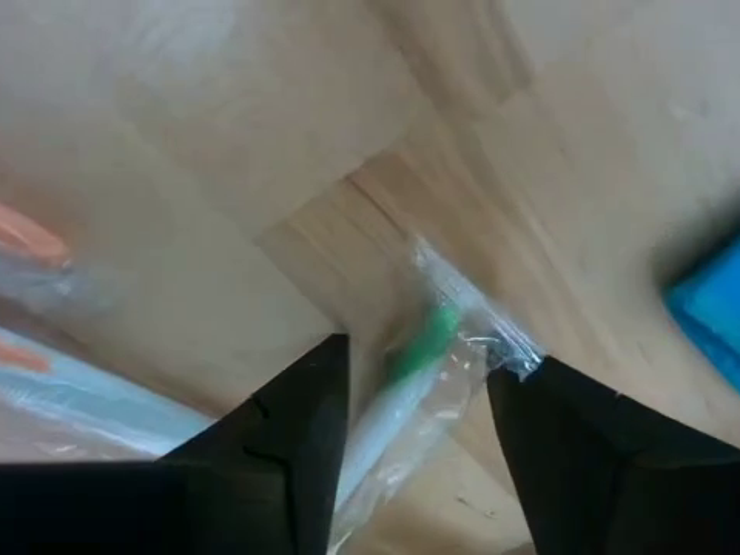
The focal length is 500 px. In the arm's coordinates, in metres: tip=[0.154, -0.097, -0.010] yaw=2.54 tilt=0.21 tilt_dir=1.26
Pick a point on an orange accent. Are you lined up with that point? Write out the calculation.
Orange accent: pixel (2, 222)
Where the gripper would land: (428, 358)
Error right in the picture ≈ -0.075 m
Error up in the picture ≈ 0.036 m
Picture right, in the arm's axes = (cos(yaw), sin(yaw)) = (cos(2.54), sin(2.54)) = (-0.824, 0.566)
Picture up, in the arm's axes = (-sin(yaw), cos(yaw)) = (-0.566, -0.824)
Move = error right × picture right + error up × picture up = -0.075 × (-0.824, 0.566) + 0.036 × (-0.566, -0.824) = (0.041, -0.072) m
Goal = tip + move = (0.154, -0.097) + (0.041, -0.072) = (0.195, -0.169) m
Length of the move = √(0.041² + (-0.072)²) = 0.083 m
Lined up (within 0.02 m)? 0.083 ≥ 0.02, so no
